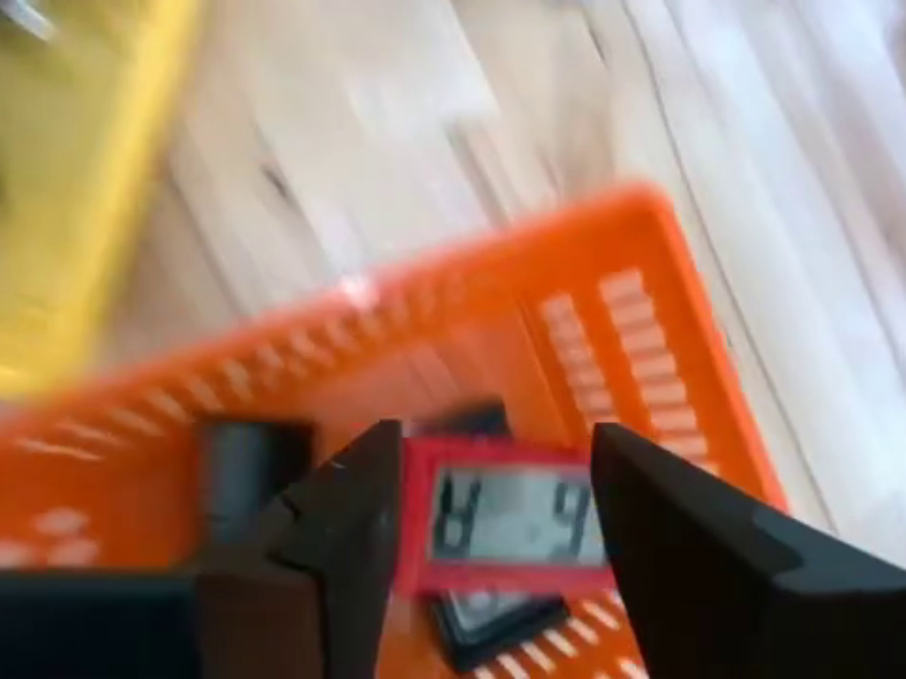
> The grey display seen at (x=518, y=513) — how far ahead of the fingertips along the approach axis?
2.7 cm
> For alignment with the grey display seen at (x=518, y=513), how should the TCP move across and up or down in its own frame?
0.8 cm right / 3.3 cm down
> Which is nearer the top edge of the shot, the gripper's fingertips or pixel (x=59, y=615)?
the gripper's fingertips
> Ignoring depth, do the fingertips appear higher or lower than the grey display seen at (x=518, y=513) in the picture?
higher
